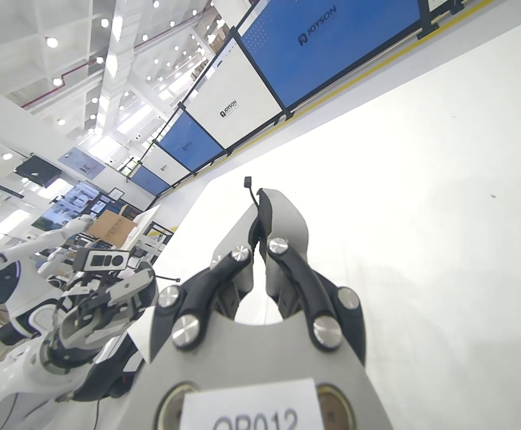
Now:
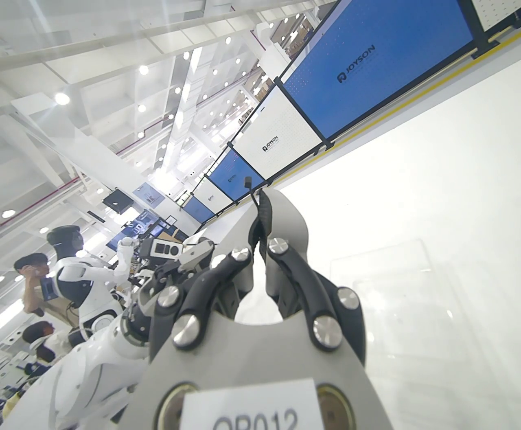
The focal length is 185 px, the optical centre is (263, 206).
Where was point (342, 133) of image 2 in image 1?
[302, 103]
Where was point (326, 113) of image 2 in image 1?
[286, 79]
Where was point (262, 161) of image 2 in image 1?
[220, 127]
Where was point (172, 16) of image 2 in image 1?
out of view
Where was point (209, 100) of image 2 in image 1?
[150, 43]
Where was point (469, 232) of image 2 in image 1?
[385, 229]
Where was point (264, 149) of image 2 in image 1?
[222, 114]
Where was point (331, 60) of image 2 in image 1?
[293, 16]
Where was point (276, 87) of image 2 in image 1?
[232, 39]
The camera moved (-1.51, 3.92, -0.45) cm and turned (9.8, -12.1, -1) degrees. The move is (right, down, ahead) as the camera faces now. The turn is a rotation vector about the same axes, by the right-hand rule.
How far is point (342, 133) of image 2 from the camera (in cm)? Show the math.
In image 1: (302, 103)
Lens distortion: small
With the camera's turn undone = (302, 103) rotated by (-9.8, 12.1, 1) degrees = (342, 137)
Parallax in y = 137 - 133 = 4 px, too small to triangulate
Estimated depth ~ 229.1 cm
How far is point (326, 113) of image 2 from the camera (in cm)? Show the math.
In image 1: (286, 79)
Lens distortion: small
With the camera's turn undone = (286, 79) rotated by (-9.8, 12.1, 1) degrees = (325, 117)
Parallax in y = 117 - 113 = 4 px, too small to triangulate
Estimated depth ~ 219.7 cm
